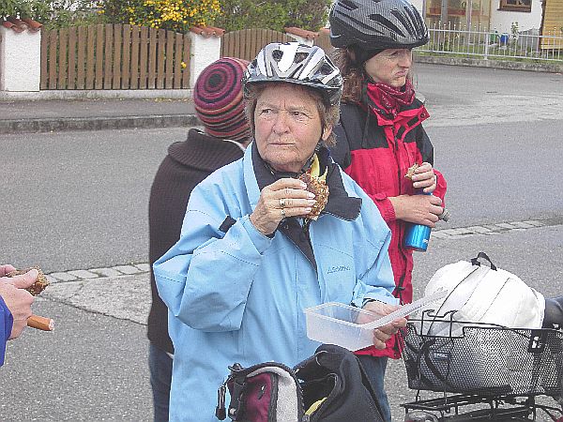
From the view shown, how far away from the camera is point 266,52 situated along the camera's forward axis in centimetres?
286

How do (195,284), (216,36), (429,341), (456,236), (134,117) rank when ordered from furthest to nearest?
(216,36) → (134,117) → (456,236) → (429,341) → (195,284)

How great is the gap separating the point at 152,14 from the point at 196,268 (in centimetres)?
1616

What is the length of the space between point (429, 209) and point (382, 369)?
58cm

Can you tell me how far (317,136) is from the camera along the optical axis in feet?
9.72

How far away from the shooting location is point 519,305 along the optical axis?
129 inches

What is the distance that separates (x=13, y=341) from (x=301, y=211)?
12.7ft

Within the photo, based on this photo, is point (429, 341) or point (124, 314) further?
point (124, 314)

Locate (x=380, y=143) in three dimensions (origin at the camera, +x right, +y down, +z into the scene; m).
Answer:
(0.34, -0.23, 3.69)

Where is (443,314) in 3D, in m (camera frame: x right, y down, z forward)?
(0.49, 0.31, 3.28)

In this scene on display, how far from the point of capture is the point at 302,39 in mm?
21281

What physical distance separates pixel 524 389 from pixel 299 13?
1944 cm

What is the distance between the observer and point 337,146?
361 centimetres

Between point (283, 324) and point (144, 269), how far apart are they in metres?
4.96

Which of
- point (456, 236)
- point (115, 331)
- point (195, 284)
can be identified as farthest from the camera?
point (456, 236)

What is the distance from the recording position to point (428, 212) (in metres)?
3.74

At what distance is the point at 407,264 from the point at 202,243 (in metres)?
1.20

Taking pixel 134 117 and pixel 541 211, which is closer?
pixel 541 211

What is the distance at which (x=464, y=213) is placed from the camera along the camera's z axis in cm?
1034

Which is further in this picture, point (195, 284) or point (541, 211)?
point (541, 211)

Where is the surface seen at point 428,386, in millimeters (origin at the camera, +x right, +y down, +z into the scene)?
(445, 533, 3275)

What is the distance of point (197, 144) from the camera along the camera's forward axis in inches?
137

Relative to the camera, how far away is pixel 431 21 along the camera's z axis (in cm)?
4256
